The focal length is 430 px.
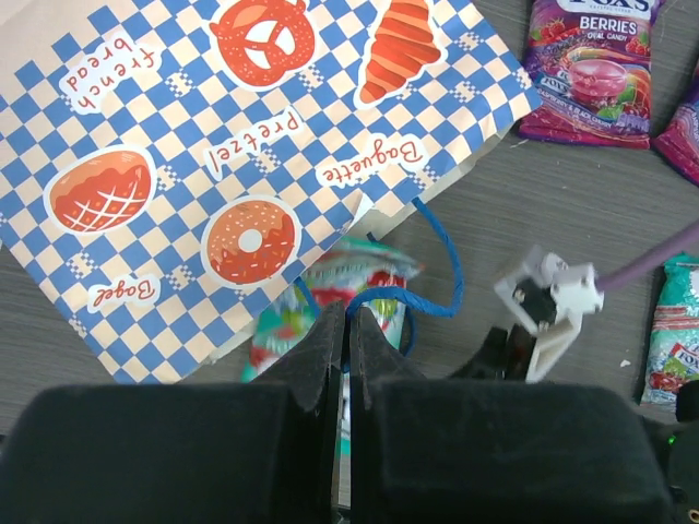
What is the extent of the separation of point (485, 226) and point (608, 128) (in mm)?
148

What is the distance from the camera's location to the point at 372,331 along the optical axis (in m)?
0.114

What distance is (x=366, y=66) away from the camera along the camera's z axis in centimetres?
22.3

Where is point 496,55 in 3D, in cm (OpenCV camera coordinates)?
(7.9, -11.3, 23.0)

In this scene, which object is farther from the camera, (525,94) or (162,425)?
(525,94)

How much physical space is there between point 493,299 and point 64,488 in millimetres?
411

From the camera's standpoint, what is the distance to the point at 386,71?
0.727 ft

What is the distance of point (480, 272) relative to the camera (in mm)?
408

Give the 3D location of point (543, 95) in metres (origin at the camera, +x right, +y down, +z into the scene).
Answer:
(0.180, -0.157, 0.394)

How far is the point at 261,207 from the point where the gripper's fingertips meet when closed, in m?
0.084

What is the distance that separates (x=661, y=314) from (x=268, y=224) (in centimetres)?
40.4

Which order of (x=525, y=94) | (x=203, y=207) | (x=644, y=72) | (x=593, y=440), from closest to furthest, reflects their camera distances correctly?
(x=593, y=440) → (x=203, y=207) → (x=525, y=94) → (x=644, y=72)

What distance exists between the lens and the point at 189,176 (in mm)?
206

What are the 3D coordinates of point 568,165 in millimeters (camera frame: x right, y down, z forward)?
(215, -97, 418)

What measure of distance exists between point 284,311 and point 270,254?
14.9 cm

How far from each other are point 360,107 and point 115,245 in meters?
0.137

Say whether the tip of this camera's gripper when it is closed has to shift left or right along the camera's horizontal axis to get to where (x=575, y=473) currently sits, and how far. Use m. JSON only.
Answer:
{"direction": "right", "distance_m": 0.019}

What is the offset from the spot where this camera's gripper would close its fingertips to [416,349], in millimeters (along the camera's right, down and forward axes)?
(65, 63, 252)

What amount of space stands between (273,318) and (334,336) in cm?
25.1

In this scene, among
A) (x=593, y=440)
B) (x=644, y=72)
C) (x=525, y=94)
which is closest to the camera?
(x=593, y=440)

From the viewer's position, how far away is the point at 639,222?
425 millimetres

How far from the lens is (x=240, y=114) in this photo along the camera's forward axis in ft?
0.693

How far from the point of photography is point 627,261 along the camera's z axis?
16.68 inches

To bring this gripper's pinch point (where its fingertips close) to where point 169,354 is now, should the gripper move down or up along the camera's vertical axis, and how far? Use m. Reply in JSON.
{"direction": "down", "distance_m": 0.026}

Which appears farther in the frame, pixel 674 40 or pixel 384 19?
pixel 674 40

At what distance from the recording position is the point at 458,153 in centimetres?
21.6

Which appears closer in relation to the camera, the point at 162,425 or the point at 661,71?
the point at 162,425
